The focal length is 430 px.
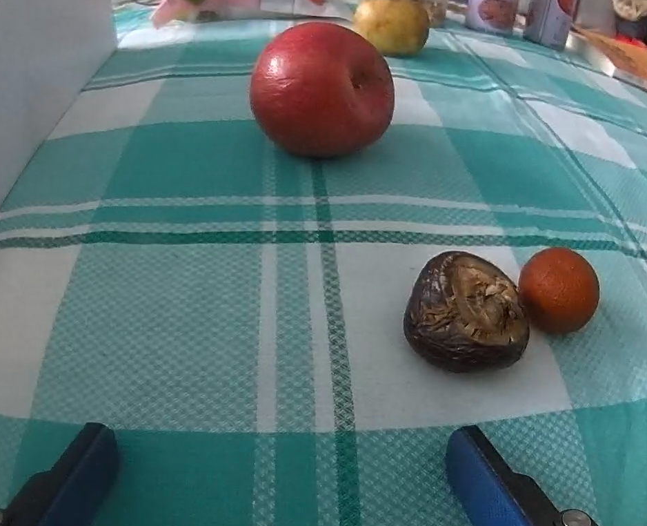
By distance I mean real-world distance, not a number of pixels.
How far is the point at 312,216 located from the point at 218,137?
81 mm

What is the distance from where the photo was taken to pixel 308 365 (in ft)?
0.417

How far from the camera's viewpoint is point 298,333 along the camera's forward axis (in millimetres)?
135

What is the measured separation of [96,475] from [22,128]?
0.672 feet

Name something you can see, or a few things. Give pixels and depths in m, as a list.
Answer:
- dark brown wrinkled fruit (467, 313): 0.120 m
- red apple (322, 89): 0.170 m
- small orange fruit (558, 289): 0.130 m
- yellow-green fruit (391, 25): 0.308 m

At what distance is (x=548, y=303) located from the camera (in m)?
0.132

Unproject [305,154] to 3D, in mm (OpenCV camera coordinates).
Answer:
(-8, -51, 196)

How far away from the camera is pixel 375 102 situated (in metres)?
0.187

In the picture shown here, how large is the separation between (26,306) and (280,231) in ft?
0.343

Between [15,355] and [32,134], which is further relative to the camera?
[32,134]

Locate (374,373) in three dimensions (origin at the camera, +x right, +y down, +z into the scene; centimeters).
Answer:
(1.6, 3.3, 12.7)

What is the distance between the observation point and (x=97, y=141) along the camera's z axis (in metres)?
0.214

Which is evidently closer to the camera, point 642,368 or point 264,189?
point 642,368

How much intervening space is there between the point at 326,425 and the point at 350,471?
0.050 ft

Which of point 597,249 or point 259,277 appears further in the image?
point 597,249

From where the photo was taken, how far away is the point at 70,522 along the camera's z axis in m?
0.067

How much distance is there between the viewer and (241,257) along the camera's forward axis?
15.6cm

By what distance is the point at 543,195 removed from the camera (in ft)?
0.668
